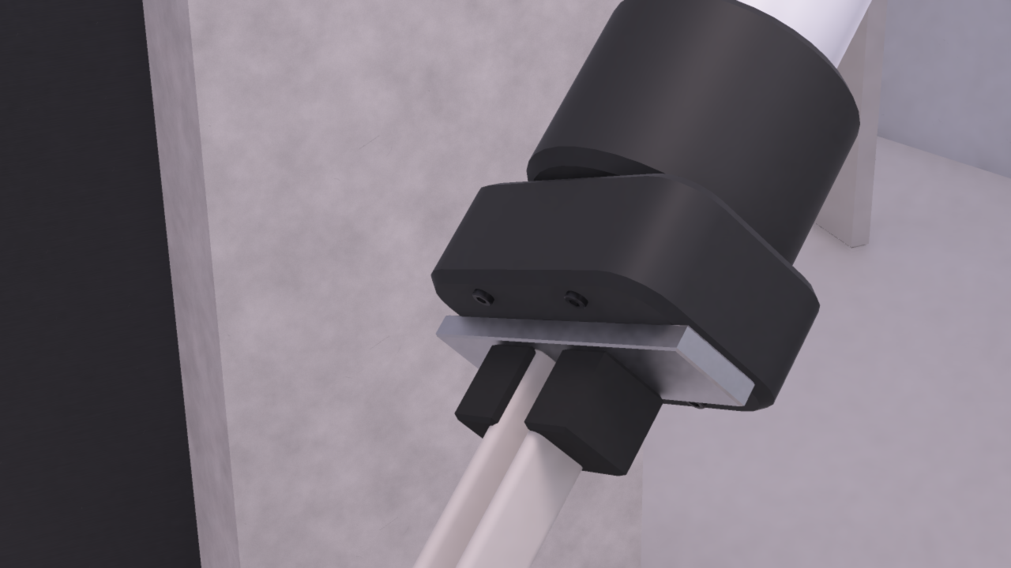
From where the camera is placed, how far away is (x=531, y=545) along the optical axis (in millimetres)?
387

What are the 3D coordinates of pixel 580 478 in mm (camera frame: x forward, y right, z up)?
(2011, 81, -211)

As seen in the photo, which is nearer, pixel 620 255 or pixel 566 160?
pixel 620 255

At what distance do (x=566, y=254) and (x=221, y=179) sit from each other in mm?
1348

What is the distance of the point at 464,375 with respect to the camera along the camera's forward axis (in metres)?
1.896

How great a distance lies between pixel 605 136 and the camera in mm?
394

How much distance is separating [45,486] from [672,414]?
994mm

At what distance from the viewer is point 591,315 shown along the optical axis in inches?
15.31

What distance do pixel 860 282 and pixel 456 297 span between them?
281.3 centimetres

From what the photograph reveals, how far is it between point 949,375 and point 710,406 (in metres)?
2.548

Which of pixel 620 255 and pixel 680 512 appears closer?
pixel 620 255

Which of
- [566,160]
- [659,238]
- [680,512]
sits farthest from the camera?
[680,512]

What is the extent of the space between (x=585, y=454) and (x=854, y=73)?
9.440 ft

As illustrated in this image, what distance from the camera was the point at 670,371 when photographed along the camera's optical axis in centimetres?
37.7

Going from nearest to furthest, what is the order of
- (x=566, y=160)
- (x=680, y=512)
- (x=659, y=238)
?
(x=659, y=238) < (x=566, y=160) < (x=680, y=512)

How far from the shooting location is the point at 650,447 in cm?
268.6

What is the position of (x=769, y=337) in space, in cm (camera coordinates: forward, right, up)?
(38.2, 5.4, -1.1)

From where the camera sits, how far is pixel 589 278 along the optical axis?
0.374 metres

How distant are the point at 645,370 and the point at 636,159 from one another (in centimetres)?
4.4

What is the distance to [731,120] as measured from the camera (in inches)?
15.45

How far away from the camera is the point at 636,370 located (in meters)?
0.387

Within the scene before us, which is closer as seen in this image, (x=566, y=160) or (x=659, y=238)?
(x=659, y=238)

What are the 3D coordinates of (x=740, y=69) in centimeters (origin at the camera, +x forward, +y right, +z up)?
(39.6, 5.0, 4.6)
